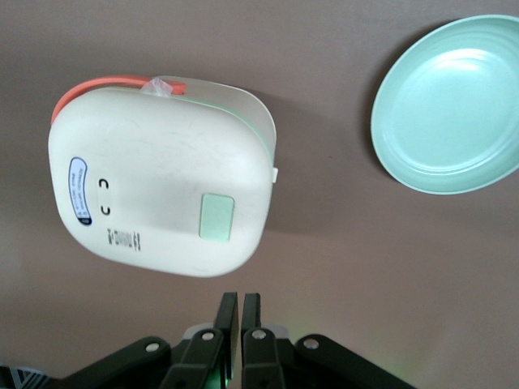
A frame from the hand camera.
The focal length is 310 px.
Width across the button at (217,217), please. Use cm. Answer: About 2.6 centimetres, judging by the image.
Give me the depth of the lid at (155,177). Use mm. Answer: Around 243 millimetres.
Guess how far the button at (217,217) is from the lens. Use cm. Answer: I'd estimate 25.5 centimetres.
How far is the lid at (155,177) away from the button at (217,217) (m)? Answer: Approximately 0.058 metres.
